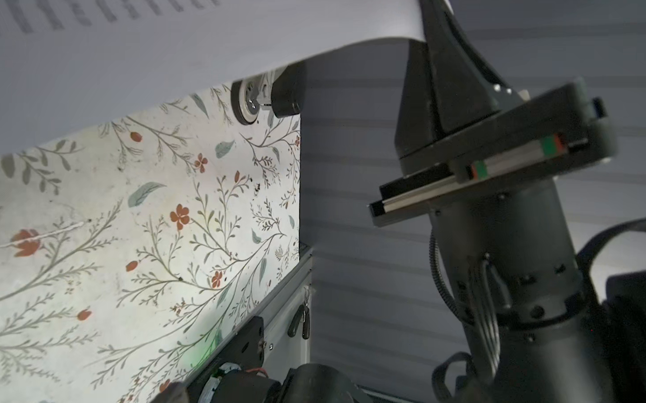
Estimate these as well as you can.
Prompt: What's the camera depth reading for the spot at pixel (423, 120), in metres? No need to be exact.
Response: 0.14 m

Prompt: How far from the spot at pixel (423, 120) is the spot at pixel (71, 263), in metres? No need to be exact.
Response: 0.19 m

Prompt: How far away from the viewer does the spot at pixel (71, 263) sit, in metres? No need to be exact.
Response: 0.16 m

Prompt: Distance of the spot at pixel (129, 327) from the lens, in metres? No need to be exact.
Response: 0.20 m

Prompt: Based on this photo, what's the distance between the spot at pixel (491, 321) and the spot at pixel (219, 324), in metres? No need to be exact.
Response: 0.25 m

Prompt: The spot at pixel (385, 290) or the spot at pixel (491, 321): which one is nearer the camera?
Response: the spot at pixel (491, 321)

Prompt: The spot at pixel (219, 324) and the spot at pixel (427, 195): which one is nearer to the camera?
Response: the spot at pixel (427, 195)

